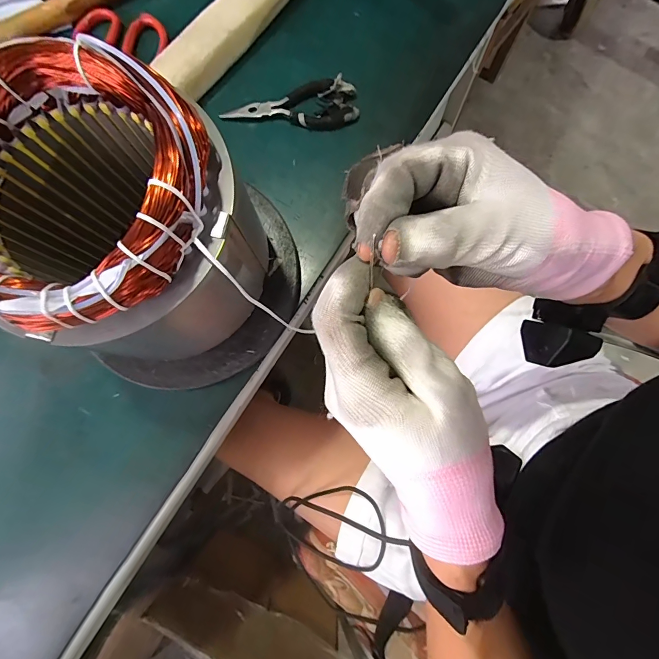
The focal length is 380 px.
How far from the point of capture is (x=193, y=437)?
1.056 feet

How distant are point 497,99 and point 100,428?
1381mm

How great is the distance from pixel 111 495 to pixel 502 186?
36.0 cm

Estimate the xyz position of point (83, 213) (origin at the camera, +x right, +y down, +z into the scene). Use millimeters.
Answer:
(-176, -84, 270)

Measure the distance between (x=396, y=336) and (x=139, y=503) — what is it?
0.918 feet

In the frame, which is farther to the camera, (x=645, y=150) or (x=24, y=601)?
(x=645, y=150)

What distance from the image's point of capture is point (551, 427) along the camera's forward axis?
1.197ft

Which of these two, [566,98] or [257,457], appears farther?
[566,98]

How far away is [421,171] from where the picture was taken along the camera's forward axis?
0.166 meters

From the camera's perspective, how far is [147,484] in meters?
0.315

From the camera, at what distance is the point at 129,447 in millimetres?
319

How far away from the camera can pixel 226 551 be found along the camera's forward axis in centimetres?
90.9

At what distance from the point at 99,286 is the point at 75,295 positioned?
0.012 meters

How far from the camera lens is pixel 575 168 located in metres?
1.131

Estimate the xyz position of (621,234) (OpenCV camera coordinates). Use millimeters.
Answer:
(153, -50, 197)

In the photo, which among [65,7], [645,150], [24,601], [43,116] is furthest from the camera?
[645,150]

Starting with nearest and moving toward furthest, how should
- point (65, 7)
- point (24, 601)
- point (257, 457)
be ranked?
point (24, 601) → point (65, 7) → point (257, 457)

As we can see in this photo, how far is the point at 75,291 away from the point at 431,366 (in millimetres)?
160

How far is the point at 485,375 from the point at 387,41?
38.7cm

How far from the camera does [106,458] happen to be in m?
0.317

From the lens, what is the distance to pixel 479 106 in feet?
3.831

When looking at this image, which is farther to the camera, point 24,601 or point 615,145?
point 615,145

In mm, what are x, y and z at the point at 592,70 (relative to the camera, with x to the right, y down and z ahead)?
(835, -822, 1196)
